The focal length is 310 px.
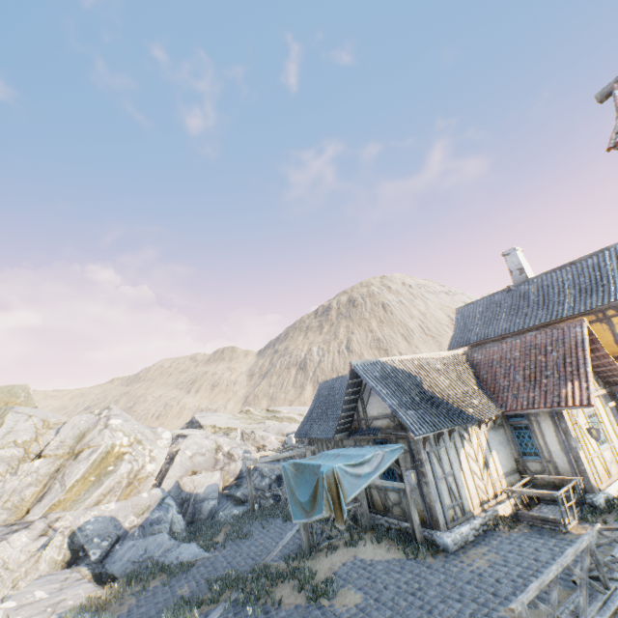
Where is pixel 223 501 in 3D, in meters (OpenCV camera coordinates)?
(-5.04, 11.36, 18.22)

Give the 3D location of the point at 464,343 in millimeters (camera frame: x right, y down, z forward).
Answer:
(10117, 2224, 20047)

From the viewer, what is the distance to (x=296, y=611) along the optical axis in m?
8.05

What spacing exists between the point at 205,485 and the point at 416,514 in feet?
45.0

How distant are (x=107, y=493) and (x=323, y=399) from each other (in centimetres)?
1259

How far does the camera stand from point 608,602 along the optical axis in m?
6.29

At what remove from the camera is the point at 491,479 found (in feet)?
38.7

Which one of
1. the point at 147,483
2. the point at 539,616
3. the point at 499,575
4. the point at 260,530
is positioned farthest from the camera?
the point at 147,483

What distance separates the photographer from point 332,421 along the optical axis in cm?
1636

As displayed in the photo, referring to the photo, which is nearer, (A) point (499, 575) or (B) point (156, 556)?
(A) point (499, 575)

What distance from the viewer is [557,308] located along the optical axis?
16188mm

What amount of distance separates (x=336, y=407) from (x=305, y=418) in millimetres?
3026

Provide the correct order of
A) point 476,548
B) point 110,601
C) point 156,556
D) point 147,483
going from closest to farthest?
point 476,548 → point 110,601 → point 156,556 → point 147,483

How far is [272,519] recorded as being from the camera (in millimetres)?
15477

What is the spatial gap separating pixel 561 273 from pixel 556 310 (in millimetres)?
2683

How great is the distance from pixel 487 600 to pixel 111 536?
15.2m

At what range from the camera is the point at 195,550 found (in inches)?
507

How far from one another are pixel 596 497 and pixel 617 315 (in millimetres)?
8347

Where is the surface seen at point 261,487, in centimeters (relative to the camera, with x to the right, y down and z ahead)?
(-297, 1105, 1917)

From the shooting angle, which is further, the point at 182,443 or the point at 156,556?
the point at 182,443

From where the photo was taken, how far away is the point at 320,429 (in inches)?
662

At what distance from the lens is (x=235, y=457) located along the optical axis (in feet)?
71.9

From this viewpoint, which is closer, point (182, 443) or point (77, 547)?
point (77, 547)
